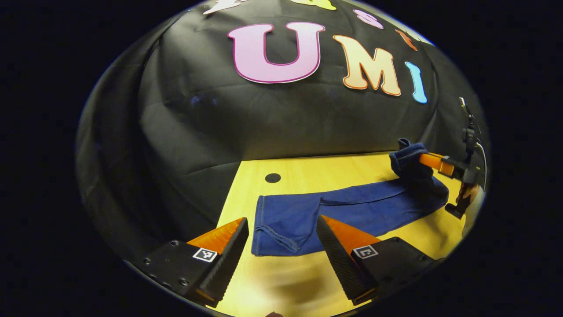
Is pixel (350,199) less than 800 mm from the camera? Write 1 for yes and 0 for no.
1
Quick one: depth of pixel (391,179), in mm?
Close to 414 mm.
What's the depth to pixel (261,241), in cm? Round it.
The depth is 27 cm.
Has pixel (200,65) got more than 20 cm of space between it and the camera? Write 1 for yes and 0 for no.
1
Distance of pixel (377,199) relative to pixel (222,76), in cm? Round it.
It's about 66 cm.
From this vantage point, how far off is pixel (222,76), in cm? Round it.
Approximately 35 cm.
